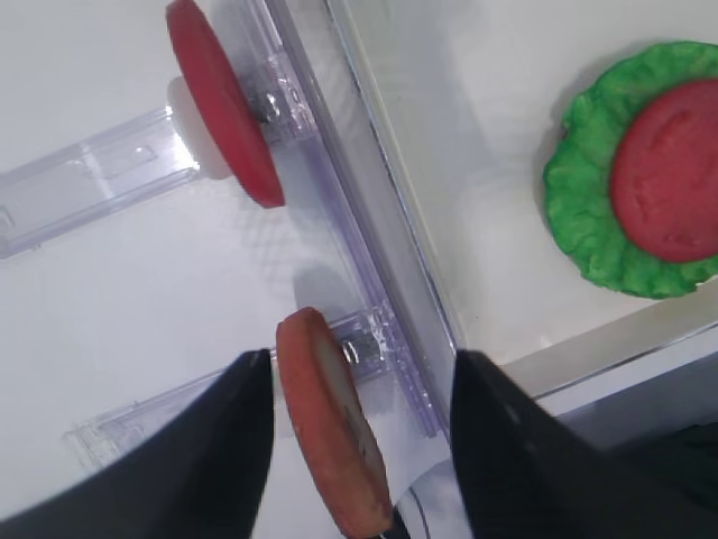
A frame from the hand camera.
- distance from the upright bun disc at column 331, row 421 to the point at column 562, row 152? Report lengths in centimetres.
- The distance separating the upright bun disc at column 331, row 421 and the point at column 562, row 152 is roughly 15.6 centimetres.
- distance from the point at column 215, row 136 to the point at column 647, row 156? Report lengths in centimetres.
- The distance separating the point at column 215, row 136 and the point at column 647, row 156 is roughly 19.1 centimetres.
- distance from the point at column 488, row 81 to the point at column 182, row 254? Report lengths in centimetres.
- The distance separating the point at column 488, row 81 and the point at column 182, row 254 is roughly 16.8 centimetres.
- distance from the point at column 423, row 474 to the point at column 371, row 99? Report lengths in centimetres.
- The distance separating the point at column 423, row 474 and the point at column 371, row 99 is roughly 21.6 centimetres.
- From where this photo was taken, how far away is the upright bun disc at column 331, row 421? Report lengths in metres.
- The upright bun disc at column 331, row 421 appears at a camera distance of 0.195 metres.
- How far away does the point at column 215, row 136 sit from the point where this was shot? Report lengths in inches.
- The estimated depth of the point at column 215, row 136 from the camera is 6.7 inches.
